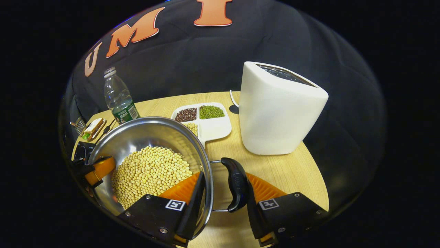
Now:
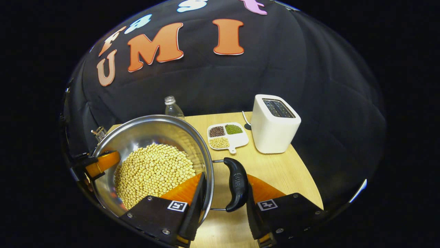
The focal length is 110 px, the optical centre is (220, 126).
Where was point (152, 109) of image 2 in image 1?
hidden
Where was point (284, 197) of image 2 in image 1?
on the gripper
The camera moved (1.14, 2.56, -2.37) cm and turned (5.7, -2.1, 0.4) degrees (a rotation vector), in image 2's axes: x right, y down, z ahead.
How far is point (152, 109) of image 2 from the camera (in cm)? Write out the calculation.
Same point in image 1: hidden, so can't triangulate
Depth by eye ≈ 51.0 cm
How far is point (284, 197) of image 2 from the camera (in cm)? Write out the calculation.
Same point in image 1: it moves with the camera, so can't triangulate
Depth by eye ≈ 6.2 cm
